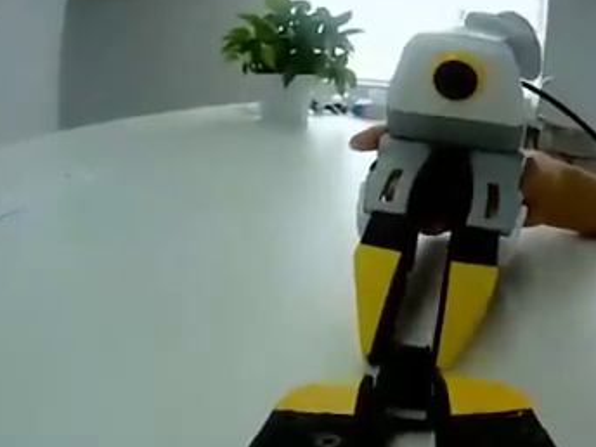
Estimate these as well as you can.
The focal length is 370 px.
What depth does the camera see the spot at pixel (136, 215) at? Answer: Estimated at 11 inches.
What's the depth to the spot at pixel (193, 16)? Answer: The spot at pixel (193, 16) sits about 91 inches away.
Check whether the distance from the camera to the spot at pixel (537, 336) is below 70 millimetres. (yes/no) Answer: no
